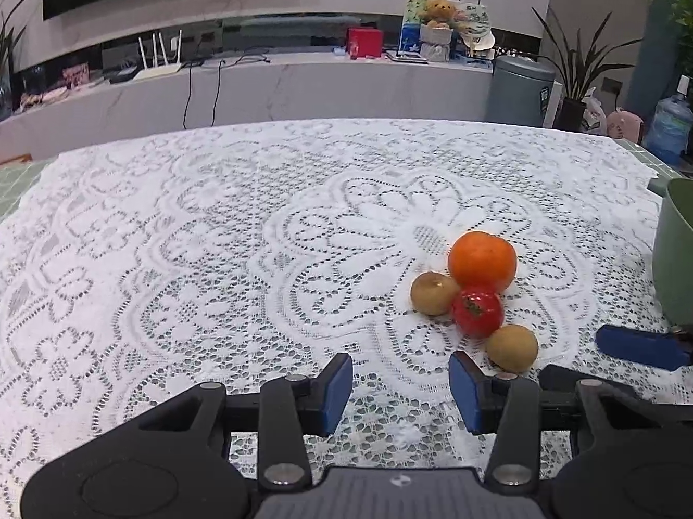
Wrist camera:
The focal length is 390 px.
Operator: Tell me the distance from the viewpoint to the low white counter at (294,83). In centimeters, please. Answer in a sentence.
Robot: Seen from the camera, the low white counter at (294,83) lies at a depth of 134.5 cm.
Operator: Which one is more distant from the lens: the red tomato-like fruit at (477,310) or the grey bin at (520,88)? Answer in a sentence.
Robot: As for the red tomato-like fruit at (477,310) and the grey bin at (520,88), the farther away is the grey bin.
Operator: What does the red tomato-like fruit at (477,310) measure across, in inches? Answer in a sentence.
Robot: The real-world width of the red tomato-like fruit at (477,310) is close to 1.2 in.
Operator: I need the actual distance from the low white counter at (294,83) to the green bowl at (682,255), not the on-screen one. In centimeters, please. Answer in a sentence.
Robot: The vector from the low white counter at (294,83) to the green bowl at (682,255) has a length of 146.6 cm.
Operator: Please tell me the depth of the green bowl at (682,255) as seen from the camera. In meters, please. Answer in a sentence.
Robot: From the lens, the green bowl at (682,255) is about 0.211 m away.
